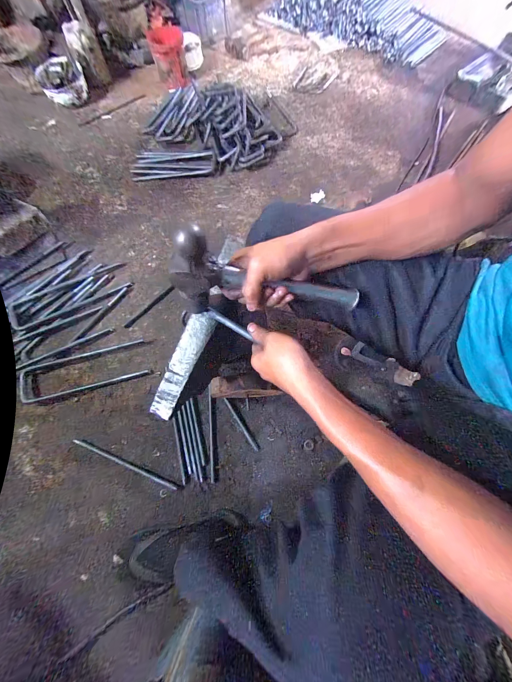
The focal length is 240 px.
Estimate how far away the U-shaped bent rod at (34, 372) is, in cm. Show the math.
Edge pixels: (17, 376), (151, 342)
Actual span ~ 38.7 cm
Span in the image = sqrt((151 - 17)**2 + (376 - 342)**2) = 138 px
Distance = focal length * actual span / span in the image = 240 * 38.7 / 138 = 67.3 cm
